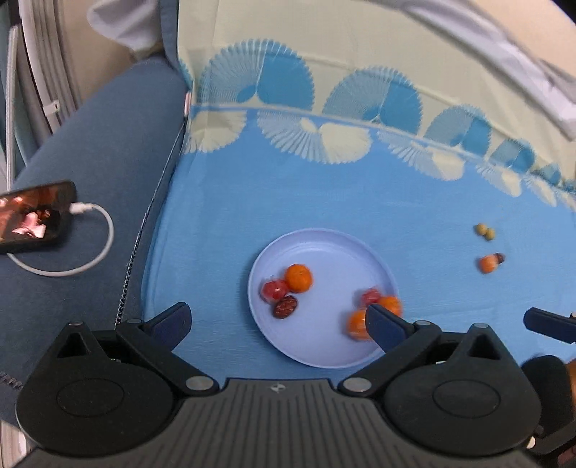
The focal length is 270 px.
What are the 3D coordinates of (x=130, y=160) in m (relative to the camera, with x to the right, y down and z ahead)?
(-0.200, -0.106, 0.306)

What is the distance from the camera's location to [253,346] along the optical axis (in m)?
0.30

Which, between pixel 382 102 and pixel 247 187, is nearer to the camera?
pixel 247 187

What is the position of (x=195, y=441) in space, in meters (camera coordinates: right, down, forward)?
(-0.017, 0.041, 0.041)

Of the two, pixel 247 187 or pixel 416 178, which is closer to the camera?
pixel 247 187

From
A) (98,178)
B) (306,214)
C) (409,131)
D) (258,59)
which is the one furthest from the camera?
(409,131)

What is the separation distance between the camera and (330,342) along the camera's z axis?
1.013 ft

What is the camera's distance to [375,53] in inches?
18.96

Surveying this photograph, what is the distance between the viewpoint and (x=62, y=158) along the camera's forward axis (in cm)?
23.9

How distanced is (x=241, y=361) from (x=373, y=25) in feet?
2.27

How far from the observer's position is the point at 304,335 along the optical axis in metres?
0.31

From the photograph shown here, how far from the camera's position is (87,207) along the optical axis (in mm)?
197

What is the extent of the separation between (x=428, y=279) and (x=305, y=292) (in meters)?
0.21

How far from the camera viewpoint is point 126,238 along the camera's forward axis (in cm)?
29.2

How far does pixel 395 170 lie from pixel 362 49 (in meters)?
0.30

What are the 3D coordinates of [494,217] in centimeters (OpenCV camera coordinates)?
(52.7, -5.7, 50.2)

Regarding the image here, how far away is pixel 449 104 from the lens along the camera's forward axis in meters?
0.56

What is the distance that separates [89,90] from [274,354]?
982mm

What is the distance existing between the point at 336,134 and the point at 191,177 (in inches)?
13.67

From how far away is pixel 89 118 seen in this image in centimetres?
30.1

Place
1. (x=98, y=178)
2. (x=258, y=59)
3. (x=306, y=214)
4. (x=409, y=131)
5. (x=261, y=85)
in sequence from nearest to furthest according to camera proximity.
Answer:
(x=98, y=178), (x=306, y=214), (x=258, y=59), (x=261, y=85), (x=409, y=131)

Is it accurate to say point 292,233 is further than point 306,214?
No

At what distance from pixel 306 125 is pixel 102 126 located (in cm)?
44.2
